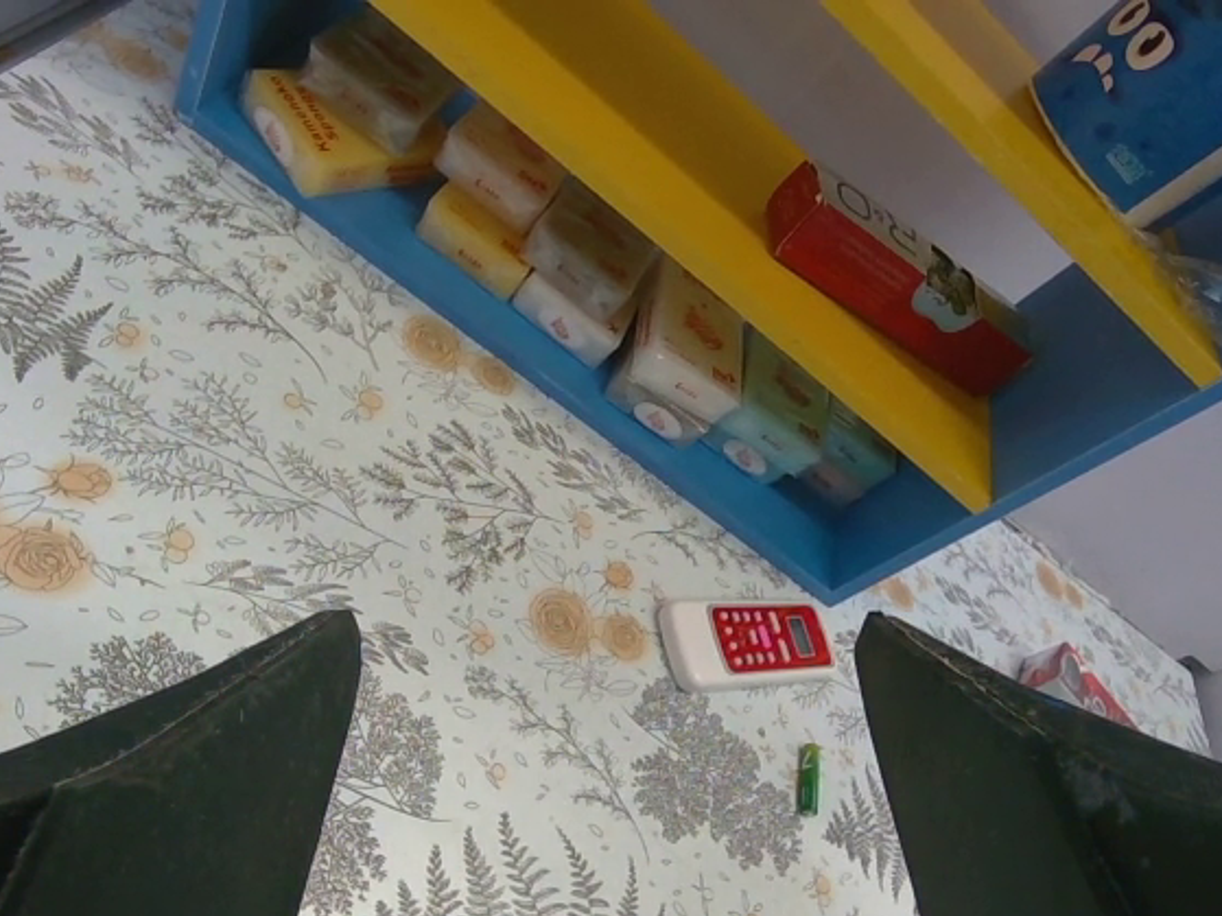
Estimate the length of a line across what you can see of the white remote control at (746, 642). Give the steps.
Physical size ≈ 5.4 cm
Opposite edges: (746, 602), (746, 687)
Apparent size = 687 − 602 = 85 px
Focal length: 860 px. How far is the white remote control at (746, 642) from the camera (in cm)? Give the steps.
Distance = focal length × physical size ÷ apparent size = 860 × 5.4 ÷ 85 = 54.6 cm
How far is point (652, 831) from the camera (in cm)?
43.6
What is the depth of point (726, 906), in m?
0.442
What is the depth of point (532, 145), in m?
0.518
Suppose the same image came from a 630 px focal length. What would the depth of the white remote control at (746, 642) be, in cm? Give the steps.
Distance = focal length × physical size ÷ apparent size = 630 × 5.4 ÷ 85 = 40.0 cm
